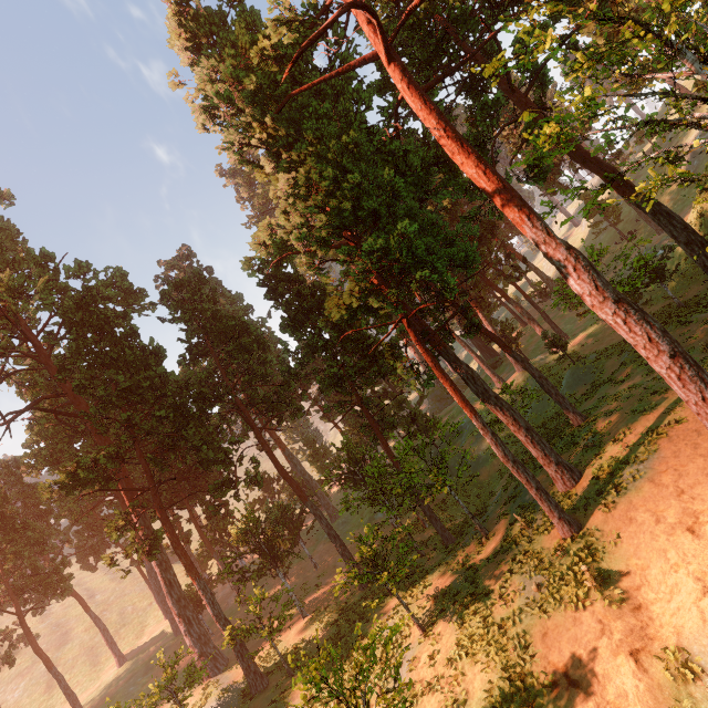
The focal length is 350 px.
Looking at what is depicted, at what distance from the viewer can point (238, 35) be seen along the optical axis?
18.8 metres

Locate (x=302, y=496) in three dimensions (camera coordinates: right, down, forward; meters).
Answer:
(-3.98, 10.99, 27.36)

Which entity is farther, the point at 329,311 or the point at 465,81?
the point at 465,81

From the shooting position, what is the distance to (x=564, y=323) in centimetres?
4578

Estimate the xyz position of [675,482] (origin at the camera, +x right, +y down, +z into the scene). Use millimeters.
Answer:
(11674, 4682, 12859)

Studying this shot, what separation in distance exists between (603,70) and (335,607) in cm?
3444

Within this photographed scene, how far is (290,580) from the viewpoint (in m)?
36.5

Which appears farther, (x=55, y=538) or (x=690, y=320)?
(x=55, y=538)

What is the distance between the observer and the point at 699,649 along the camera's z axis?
8.76m

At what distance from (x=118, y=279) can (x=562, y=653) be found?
3988 cm

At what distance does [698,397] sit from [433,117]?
14.1m

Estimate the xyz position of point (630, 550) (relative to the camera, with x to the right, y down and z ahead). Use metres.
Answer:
(9.62, 6.85, 12.34)

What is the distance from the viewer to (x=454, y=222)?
4188 centimetres

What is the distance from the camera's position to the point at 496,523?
21359mm

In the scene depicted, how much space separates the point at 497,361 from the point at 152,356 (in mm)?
43259

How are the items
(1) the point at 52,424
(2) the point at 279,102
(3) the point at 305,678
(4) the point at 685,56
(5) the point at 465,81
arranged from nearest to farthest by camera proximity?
(3) the point at 305,678, (4) the point at 685,56, (2) the point at 279,102, (5) the point at 465,81, (1) the point at 52,424

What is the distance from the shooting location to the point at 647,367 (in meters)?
21.5

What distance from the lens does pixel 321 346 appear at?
76.4 ft

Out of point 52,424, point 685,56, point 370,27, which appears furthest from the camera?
point 52,424

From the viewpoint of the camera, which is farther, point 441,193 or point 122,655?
point 122,655

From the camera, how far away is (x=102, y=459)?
2425 centimetres

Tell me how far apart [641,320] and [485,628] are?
1311cm

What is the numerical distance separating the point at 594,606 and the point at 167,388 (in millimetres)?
26695
